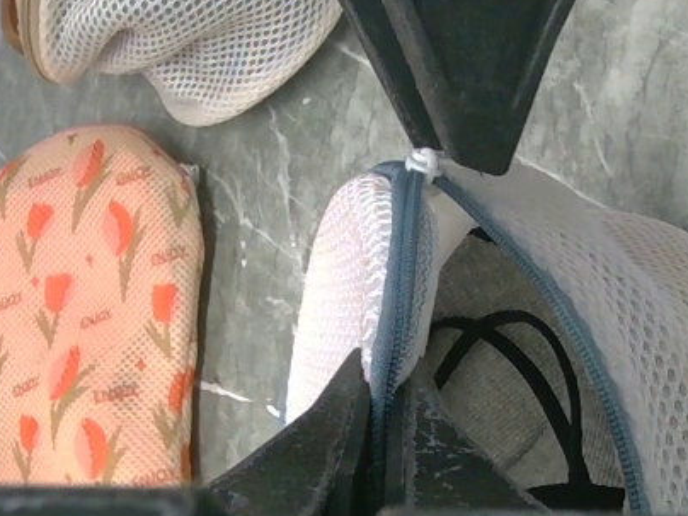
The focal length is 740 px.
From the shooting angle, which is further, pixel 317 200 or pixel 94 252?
pixel 94 252

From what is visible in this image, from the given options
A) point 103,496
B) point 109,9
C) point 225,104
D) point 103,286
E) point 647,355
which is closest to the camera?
point 103,496

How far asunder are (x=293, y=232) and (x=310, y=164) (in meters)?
0.037

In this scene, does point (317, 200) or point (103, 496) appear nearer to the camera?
point (103, 496)

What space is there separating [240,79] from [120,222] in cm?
10.9

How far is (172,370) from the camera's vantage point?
392 millimetres

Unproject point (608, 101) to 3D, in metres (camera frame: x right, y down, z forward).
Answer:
(0.110, -0.065, 0.296)

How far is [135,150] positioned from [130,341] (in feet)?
0.347

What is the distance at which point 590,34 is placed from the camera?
307 millimetres

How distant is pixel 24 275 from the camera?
1.447 feet

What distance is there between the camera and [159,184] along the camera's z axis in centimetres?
41.2

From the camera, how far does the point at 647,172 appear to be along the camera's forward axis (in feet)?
0.916

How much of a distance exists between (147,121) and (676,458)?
41.0 centimetres

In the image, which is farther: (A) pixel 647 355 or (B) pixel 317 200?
(B) pixel 317 200

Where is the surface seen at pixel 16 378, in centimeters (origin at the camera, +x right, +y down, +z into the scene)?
(-18.0, 6.7, 42.5)

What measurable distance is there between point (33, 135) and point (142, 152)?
0.641ft

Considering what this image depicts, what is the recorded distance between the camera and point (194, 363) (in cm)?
40.2

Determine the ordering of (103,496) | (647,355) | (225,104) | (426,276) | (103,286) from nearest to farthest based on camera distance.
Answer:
1. (103,496)
2. (426,276)
3. (647,355)
4. (225,104)
5. (103,286)

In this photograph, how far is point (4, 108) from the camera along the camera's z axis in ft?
1.996

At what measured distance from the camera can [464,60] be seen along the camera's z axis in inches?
5.52

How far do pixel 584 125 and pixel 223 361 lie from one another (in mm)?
223

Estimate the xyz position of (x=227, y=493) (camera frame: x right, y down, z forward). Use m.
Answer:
(-0.012, 0.025, 0.080)

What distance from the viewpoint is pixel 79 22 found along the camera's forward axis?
35.2cm
